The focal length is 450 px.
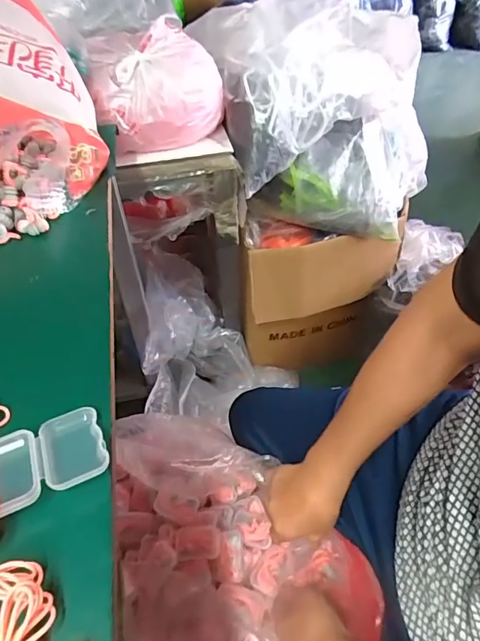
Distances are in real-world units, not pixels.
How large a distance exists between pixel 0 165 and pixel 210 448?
397mm

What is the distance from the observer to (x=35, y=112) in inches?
18.46

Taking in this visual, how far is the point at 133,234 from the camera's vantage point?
82.9cm

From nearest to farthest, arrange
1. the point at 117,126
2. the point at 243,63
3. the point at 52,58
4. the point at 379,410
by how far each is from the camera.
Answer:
the point at 379,410
the point at 52,58
the point at 117,126
the point at 243,63

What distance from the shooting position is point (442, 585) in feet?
1.019

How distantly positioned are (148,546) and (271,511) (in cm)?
17.8

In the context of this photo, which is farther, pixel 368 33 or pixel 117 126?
pixel 368 33

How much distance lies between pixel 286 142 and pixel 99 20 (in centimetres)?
46.6

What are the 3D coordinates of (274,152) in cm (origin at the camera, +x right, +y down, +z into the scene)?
(5.5, -27.3, 72.7)

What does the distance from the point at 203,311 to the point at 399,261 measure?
1.500ft

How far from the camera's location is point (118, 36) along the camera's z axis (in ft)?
2.379

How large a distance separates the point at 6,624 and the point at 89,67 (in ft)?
2.361

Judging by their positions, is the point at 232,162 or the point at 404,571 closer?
the point at 404,571

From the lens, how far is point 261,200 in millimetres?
874

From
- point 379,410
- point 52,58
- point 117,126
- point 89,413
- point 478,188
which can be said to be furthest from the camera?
point 478,188

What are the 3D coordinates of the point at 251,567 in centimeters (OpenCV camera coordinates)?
(1.4, 29.6, 53.5)

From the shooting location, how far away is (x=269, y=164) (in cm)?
73.2

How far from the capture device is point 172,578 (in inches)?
20.08

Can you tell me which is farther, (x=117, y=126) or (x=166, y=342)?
(x=166, y=342)

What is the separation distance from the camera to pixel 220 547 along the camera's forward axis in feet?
1.806

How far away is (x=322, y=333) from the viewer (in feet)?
3.673

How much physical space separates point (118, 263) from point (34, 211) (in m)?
0.362

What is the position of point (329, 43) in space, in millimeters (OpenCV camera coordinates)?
(160, -492, 796)
